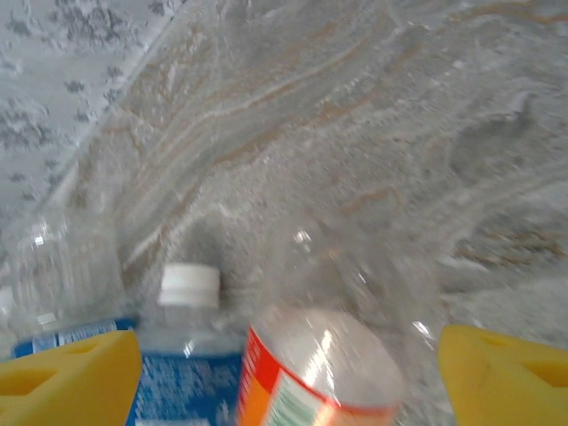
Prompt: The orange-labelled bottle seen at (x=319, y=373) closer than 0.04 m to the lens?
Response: nope

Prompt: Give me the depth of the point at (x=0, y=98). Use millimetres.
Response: 249 mm

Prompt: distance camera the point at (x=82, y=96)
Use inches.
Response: 10.9 in

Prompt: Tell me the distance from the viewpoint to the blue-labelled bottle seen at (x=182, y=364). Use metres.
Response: 0.147 m

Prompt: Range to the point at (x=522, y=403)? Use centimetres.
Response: 6.2 cm

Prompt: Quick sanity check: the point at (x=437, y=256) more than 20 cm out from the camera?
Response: nope

